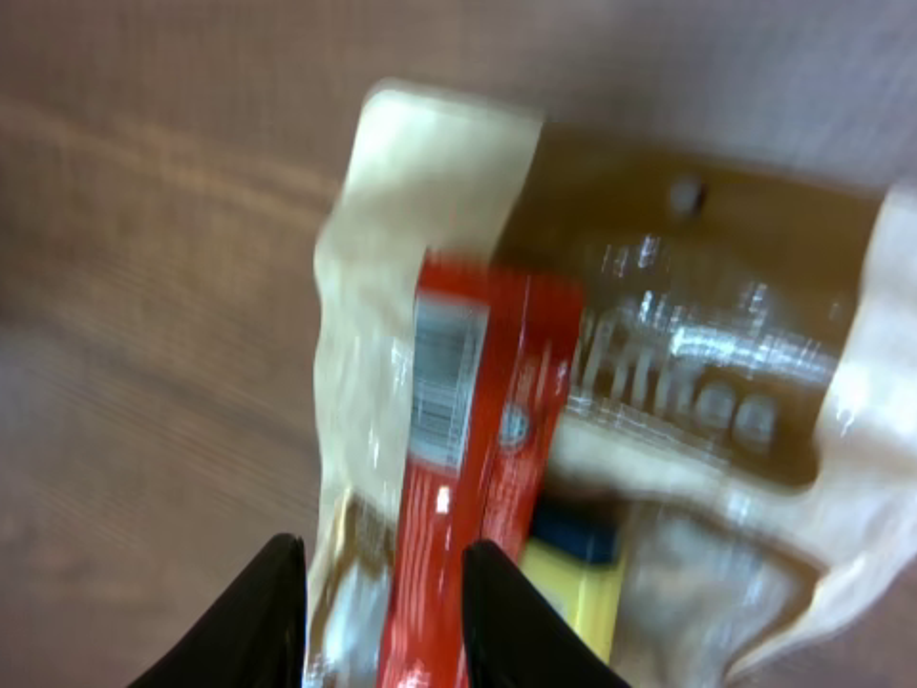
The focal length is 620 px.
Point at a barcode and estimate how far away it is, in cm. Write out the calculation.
Position in the image: (447, 343)
Opposite edges: (444, 467), (451, 302)
Size in the image = sqrt((451 - 444)**2 + (467 - 302)**2) = 165 px
Real size ~ 3.4 cm
Distance from the camera = focal length * real size / size in the image = 620 * 3.4 / 165 = 12.8 cm
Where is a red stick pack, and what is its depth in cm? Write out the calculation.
Position in the image: (499, 316)
Opposite edges: (406, 472), (539, 485)
Size in the image = sqrt((539 - 406)**2 + (485 - 472)**2) = 134 px
Real size ~ 2.8 cm
Distance from the camera = focal length * real size / size in the image = 620 * 2.8 / 134 = 13.0 cm
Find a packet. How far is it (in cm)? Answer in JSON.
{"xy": [797, 297], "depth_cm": 11.6}
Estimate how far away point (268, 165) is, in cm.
16.8
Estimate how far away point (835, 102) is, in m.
0.120
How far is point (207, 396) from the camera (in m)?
0.194
